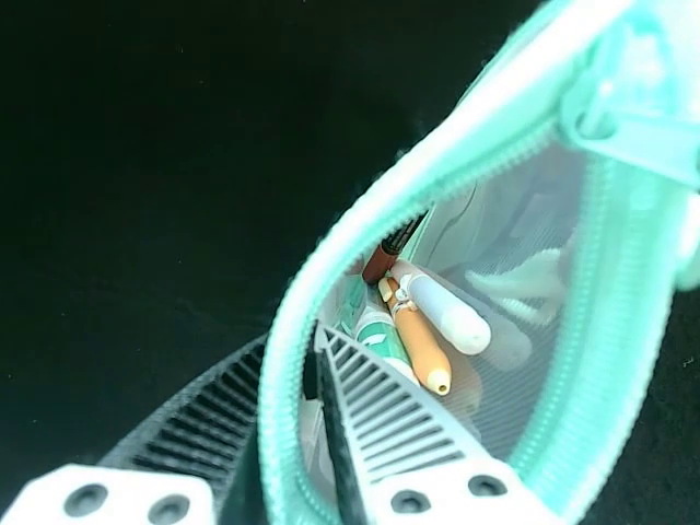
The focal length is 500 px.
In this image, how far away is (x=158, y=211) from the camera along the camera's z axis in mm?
223

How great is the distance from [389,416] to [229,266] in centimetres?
14.6

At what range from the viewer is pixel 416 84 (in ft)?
0.714

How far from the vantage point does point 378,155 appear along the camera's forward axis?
0.724 ft

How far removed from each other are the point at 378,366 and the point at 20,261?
0.634 feet

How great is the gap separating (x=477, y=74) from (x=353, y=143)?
0.061m

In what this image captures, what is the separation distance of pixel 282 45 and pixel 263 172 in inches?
2.16

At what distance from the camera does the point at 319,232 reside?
8.81 inches

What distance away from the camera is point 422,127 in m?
0.220

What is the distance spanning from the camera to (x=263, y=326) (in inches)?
8.96

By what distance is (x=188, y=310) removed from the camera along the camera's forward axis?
22.7cm

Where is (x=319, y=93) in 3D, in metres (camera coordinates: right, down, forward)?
(-0.008, -0.072, 0.218)

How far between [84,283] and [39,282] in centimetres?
2.0

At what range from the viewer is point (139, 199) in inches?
8.78

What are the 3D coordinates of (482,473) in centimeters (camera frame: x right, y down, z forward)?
(2.3, 3.5, 8.1)

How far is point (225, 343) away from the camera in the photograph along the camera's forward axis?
229 mm

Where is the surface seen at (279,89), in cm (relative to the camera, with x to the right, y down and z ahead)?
(-2.6, -7.3, 21.8)
